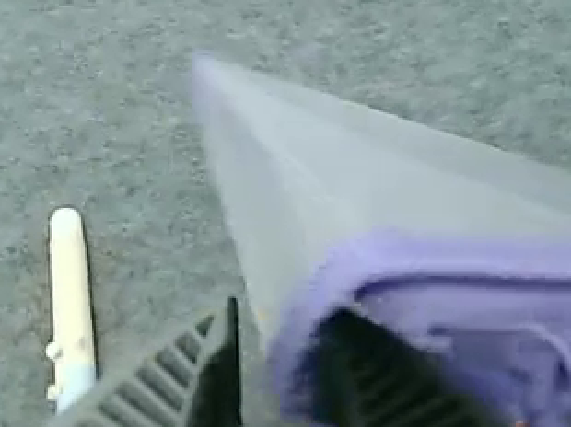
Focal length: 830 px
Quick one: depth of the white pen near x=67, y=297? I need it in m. 0.273
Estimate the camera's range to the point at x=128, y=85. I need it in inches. 14.5
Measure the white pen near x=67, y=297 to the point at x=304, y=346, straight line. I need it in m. 0.168
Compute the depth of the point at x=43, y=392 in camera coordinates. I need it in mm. 258
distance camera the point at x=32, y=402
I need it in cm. 25.5
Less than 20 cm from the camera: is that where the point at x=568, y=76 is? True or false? false
